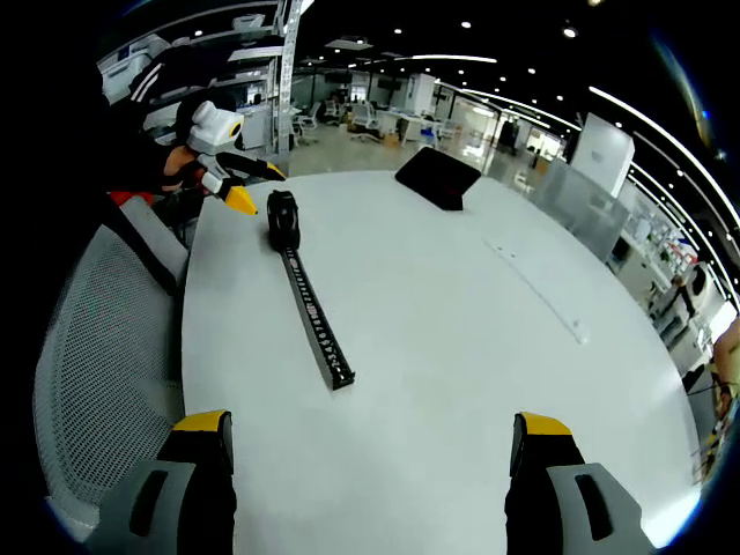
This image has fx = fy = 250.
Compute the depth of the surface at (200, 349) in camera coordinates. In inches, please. About 9.2 inches.
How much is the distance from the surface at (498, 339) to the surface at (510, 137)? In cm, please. I get 605.1 centimeters.
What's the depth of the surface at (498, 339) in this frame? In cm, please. Close to 30.1 centimeters.
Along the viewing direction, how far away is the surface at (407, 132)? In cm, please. The depth is 342.2 centimeters.
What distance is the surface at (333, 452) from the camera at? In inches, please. It's roughly 7.4 inches from the lens.
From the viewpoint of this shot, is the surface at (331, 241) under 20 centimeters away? no
